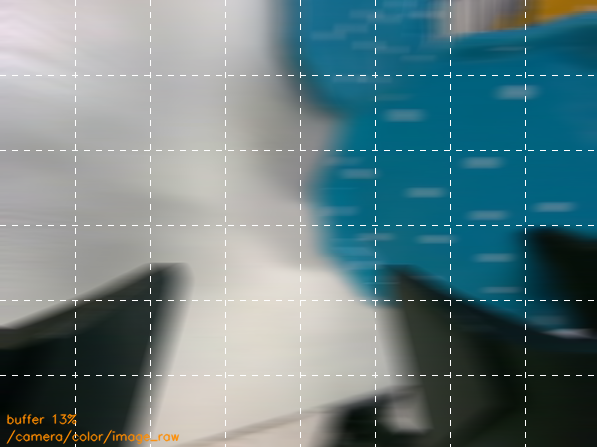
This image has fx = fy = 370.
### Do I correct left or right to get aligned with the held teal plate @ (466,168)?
Right.

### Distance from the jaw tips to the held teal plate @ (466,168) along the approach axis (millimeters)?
65 millimeters.

